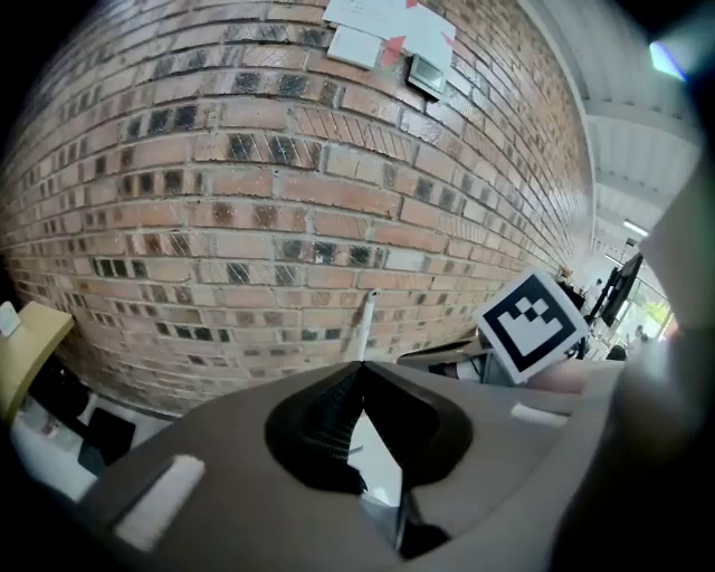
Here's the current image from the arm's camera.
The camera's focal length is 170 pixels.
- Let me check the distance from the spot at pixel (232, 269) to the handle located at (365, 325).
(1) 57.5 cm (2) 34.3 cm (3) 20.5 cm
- 2
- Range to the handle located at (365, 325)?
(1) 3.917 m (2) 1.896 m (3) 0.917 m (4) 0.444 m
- 4
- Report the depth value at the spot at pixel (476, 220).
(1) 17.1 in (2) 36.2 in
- 1
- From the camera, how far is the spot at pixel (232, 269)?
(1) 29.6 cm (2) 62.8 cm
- 1
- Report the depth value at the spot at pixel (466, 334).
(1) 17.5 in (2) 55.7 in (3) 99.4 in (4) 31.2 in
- 4
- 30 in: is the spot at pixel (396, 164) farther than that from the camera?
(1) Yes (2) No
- 2
